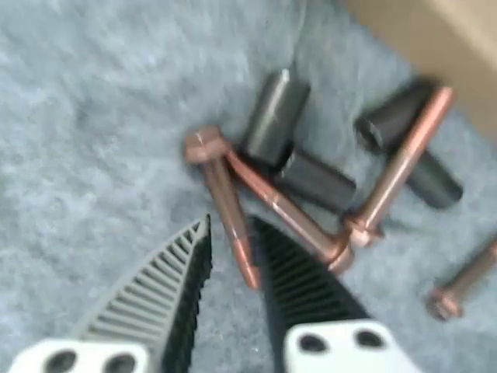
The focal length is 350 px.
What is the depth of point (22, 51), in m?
0.117
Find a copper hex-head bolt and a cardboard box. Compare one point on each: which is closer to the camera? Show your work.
Copper hex-head bolt: at (363, 223), depth: about 15.0 cm
Cardboard box: at (446, 36), depth: about 12.9 cm
Compare the depths: 12.9 < 15.0
Closer: cardboard box
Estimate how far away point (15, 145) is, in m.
0.122
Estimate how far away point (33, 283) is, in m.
0.133
